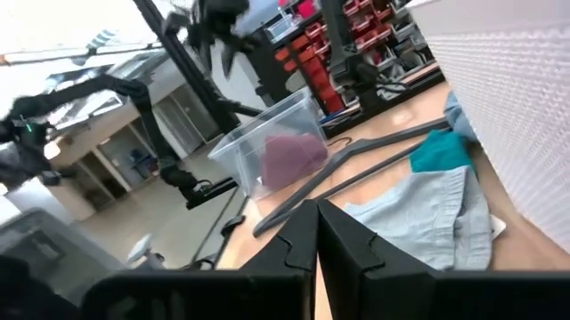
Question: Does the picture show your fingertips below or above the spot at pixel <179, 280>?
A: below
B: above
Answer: B

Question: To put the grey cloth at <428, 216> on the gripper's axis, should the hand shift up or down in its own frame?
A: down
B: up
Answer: A

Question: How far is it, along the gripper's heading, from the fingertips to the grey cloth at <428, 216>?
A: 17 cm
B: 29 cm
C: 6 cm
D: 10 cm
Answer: A

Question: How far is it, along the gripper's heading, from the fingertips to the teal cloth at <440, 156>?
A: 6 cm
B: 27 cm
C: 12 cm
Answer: B

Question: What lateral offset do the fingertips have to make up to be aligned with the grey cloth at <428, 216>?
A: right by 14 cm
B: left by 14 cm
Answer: A

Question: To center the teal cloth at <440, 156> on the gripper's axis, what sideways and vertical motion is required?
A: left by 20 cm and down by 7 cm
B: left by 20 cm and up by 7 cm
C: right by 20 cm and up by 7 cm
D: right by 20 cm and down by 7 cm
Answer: D

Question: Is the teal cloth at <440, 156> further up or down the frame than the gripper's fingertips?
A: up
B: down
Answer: A

